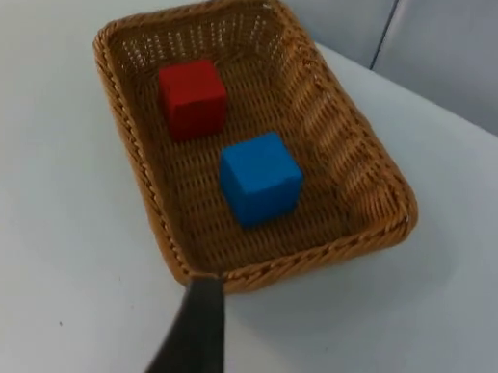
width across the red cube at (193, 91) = 0.059 metres
